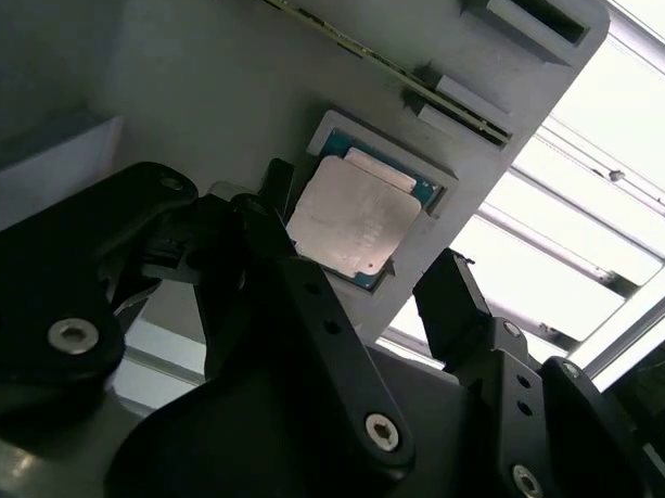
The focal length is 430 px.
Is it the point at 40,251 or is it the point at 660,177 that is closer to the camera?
the point at 40,251

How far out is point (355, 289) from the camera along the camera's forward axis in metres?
0.18

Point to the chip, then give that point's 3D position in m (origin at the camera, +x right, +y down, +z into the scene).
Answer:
[354,217], at (0.008, -0.012, 0.166)

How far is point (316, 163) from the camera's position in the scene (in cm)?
16.9

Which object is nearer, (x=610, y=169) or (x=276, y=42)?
(x=276, y=42)

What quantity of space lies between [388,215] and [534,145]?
0.07 meters

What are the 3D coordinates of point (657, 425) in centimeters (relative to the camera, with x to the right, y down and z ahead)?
(92.8, 50.4, 120.7)

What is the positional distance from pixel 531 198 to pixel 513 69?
57 millimetres

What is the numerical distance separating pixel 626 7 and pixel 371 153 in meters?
0.10

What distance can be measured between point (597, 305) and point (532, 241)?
0.05 meters

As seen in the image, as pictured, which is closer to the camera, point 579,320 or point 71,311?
point 71,311

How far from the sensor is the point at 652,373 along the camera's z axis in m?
1.32

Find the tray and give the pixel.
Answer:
(206, 85)

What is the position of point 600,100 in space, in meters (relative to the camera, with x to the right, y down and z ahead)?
(0.105, -0.058, 0.164)

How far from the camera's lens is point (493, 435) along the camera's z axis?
73mm

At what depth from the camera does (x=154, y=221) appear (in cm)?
9.2

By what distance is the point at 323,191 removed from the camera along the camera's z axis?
0.528ft

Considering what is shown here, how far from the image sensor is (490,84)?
0.508 feet

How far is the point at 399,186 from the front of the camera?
0.529 feet
